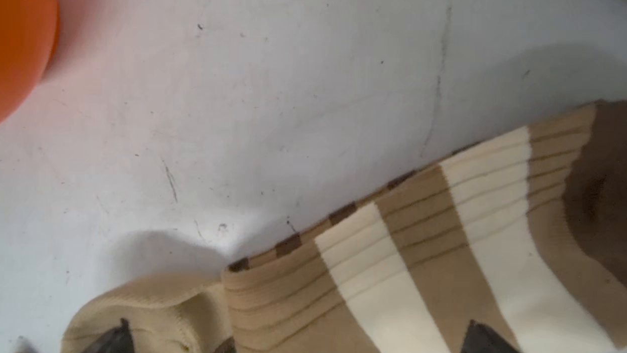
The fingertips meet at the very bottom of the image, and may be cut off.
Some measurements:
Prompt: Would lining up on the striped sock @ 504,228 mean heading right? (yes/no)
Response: yes

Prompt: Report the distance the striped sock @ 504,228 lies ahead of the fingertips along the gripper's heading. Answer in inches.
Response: Looking down the gripper's axis, the fingertips are behind the striped sock @ 504,228 by 1.0 inches.

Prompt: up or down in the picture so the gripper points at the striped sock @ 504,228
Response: From the wrist cam's viewpoint, getting the tool on the striped sock @ 504,228 means going up.

